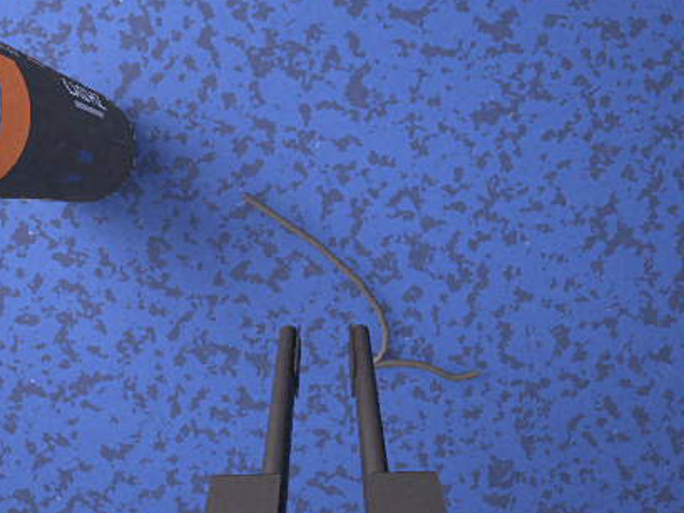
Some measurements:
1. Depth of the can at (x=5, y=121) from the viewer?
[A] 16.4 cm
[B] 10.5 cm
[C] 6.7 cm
[A]
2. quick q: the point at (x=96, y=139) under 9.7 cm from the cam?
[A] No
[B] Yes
[A]
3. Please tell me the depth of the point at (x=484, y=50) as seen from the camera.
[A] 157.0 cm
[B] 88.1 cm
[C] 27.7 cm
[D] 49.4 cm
[C]
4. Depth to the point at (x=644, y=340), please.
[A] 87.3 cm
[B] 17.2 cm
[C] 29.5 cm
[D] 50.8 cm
[C]
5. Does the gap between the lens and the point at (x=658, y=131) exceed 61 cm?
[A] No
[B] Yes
[A]
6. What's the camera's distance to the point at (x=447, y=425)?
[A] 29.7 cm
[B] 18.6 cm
[A]
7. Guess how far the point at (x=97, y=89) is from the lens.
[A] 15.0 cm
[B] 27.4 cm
[B]
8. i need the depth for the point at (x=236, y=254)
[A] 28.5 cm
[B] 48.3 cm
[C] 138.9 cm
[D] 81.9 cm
[A]
